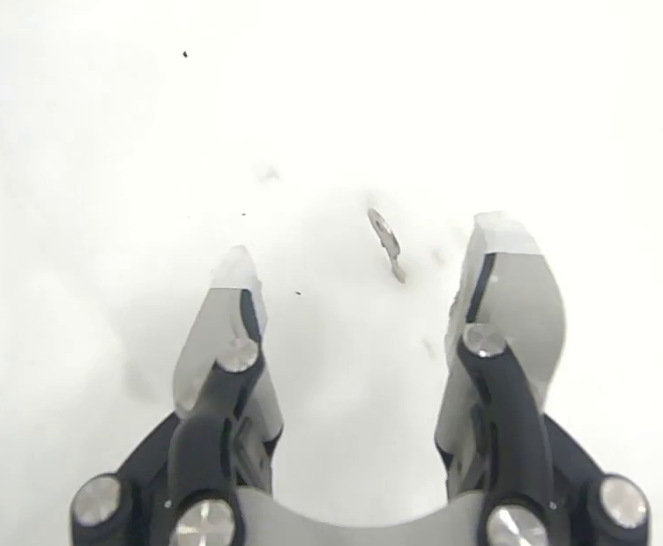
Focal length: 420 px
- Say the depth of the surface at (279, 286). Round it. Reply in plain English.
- In camera coordinates, the surface at (279, 286) has a depth of 16 cm.
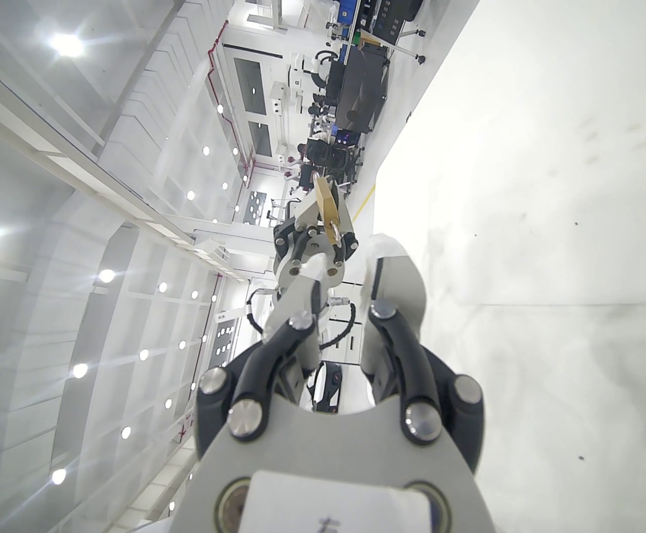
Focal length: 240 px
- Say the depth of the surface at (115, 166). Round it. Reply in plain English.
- In camera coordinates, the surface at (115, 166) has a depth of 293 cm.
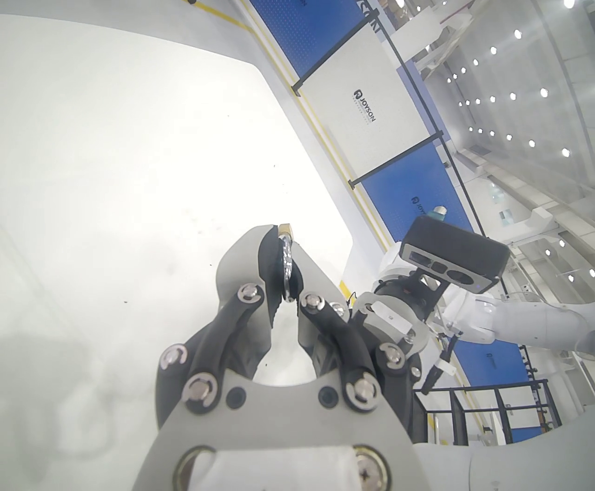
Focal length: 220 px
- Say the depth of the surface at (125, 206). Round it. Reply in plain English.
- In camera coordinates, the surface at (125, 206) has a depth of 23 cm.
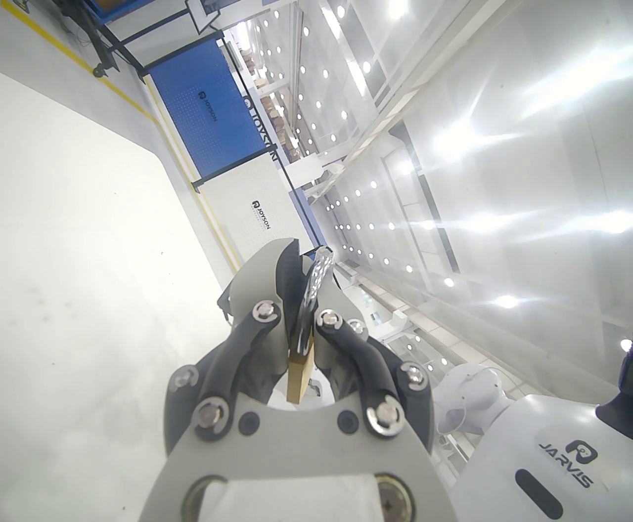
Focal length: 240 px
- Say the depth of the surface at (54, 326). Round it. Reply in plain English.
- In camera coordinates, the surface at (54, 326) has a depth of 22 cm.
